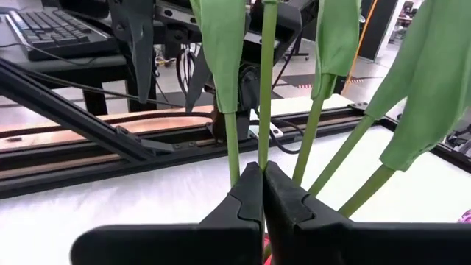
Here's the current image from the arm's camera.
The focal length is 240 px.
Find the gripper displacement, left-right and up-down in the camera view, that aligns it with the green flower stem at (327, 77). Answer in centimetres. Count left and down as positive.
(-2.5, -4.3)

